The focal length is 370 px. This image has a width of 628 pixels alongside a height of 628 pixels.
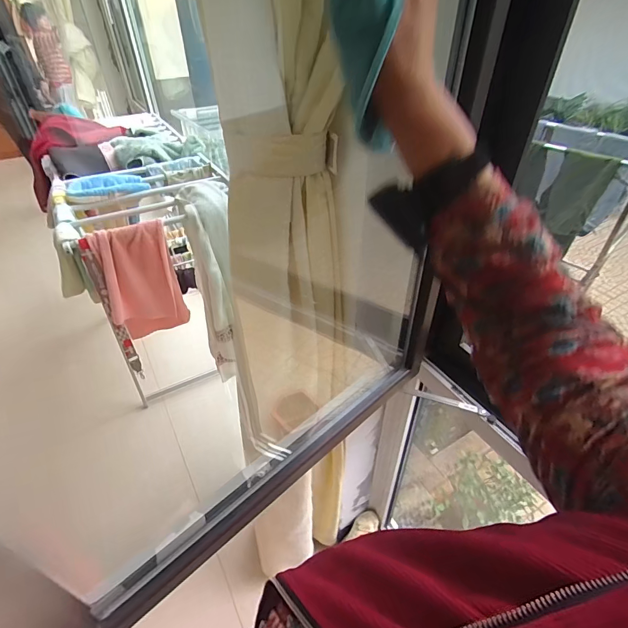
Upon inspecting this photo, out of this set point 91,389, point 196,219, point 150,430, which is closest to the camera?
point 196,219

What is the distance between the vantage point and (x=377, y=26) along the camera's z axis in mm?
254

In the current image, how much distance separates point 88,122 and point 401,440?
200.3 centimetres

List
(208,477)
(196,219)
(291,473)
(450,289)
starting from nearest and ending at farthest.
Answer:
(450,289)
(291,473)
(196,219)
(208,477)

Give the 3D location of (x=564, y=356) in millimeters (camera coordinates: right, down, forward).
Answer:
(186, 32, 277)

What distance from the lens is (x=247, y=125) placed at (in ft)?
1.76

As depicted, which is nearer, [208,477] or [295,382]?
[295,382]

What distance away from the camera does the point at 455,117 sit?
30.0cm

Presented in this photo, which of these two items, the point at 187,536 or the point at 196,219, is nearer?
the point at 187,536

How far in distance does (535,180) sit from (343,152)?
79.05 inches

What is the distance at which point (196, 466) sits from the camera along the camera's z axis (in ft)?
5.99

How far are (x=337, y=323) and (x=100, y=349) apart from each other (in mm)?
2070

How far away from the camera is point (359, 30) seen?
263 mm

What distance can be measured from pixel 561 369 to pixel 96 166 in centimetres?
192.4

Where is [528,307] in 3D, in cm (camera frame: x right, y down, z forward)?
(17.6, -0.6, 30.6)

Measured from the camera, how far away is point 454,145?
0.30 meters

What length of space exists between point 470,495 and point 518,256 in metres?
1.35

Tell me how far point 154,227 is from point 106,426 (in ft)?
5.48

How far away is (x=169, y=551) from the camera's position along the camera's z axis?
51.1cm

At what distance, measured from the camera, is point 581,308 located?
300 mm

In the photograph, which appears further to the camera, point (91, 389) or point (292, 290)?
point (91, 389)

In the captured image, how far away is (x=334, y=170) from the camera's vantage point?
1.852ft

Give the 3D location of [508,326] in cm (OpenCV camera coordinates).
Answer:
(16.4, 1.0, 31.6)
